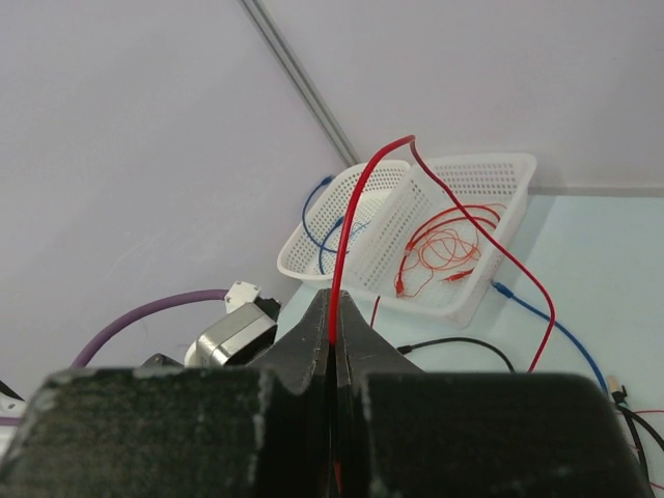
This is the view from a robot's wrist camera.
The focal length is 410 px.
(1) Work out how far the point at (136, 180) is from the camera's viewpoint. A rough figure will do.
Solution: 0.73 m
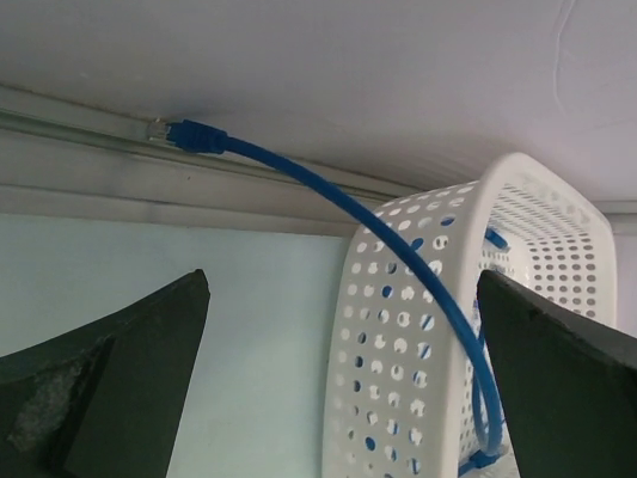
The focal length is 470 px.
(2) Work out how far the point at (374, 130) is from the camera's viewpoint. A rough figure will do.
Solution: 0.22 m
